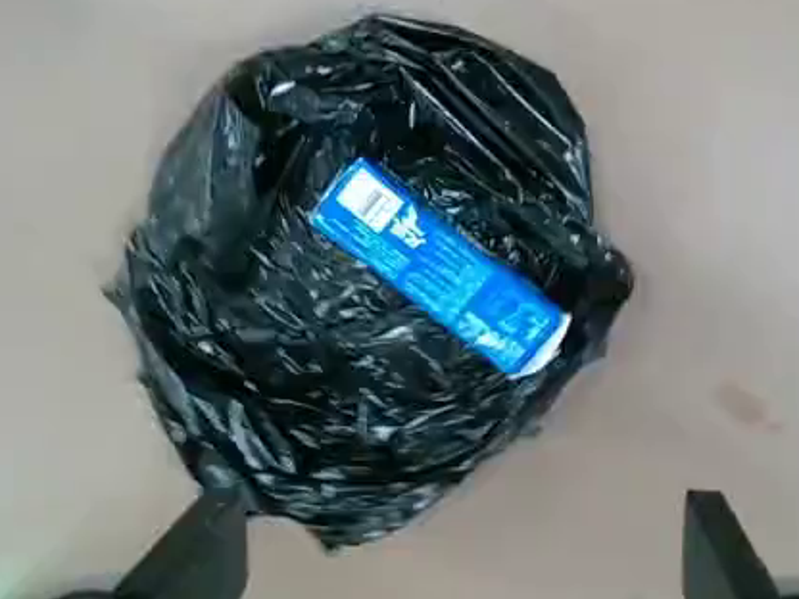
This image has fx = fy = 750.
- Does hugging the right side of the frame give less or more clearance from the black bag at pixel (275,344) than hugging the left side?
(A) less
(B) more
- (B)
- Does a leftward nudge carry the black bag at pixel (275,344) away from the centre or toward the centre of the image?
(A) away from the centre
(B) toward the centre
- (A)
